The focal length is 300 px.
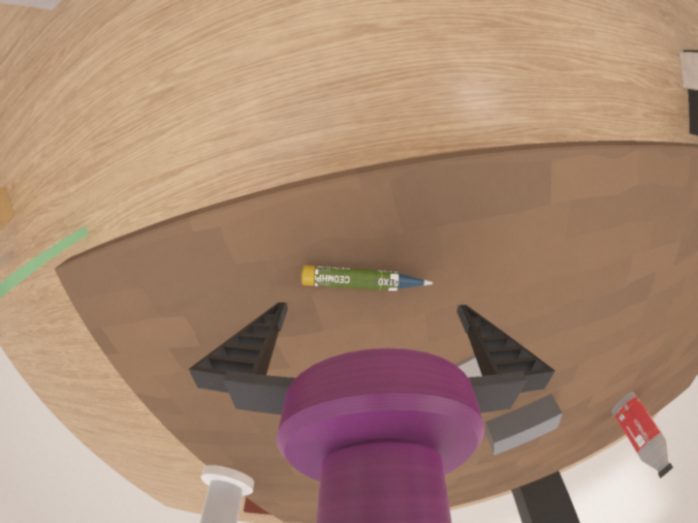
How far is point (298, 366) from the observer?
252 mm

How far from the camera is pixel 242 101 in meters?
0.93

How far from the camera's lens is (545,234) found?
199mm

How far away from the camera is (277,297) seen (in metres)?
0.22

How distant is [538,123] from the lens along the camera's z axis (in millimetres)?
959

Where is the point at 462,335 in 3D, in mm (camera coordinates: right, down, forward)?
(99, 64, 240)

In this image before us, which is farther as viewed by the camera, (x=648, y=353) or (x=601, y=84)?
(x=601, y=84)

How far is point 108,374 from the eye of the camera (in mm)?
1617

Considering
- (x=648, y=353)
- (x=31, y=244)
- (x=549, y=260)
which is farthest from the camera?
(x=31, y=244)

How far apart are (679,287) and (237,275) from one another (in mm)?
552

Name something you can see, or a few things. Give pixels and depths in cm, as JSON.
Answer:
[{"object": "bottle", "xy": [634, 426], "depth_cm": 28.6}, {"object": "block", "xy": [523, 424], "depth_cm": 28.1}, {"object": "marker", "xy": [358, 278], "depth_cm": 19.8}]

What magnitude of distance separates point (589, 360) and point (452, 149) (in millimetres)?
932

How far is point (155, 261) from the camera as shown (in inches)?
7.99

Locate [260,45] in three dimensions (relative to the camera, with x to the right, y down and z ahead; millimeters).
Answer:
(-316, -773, 835)

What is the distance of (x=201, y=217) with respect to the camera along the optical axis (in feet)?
0.62

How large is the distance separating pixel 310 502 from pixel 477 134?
1232 millimetres

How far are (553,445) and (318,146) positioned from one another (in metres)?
1.10

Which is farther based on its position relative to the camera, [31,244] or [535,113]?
[31,244]
